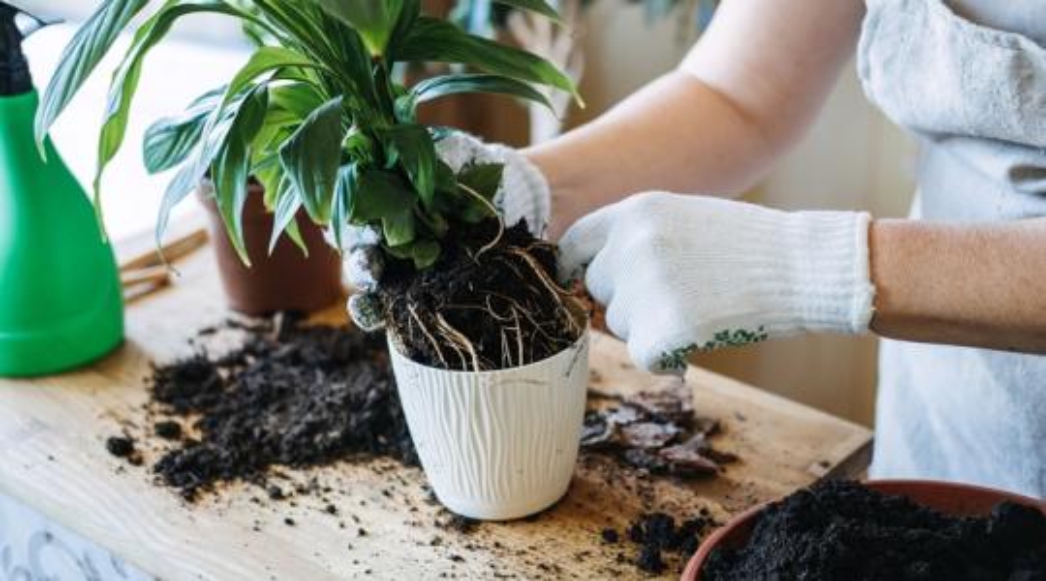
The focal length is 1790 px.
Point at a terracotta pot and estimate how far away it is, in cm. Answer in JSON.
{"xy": [276, 268], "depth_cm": 136.9}
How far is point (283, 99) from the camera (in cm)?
105.7
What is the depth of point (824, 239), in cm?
102.3
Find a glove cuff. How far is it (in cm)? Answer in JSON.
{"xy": [828, 270], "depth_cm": 101.3}
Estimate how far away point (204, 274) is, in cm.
147.1
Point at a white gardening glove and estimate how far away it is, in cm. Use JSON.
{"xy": [719, 274], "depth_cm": 102.9}
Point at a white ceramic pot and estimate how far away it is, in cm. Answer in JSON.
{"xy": [496, 430], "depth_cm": 107.6}
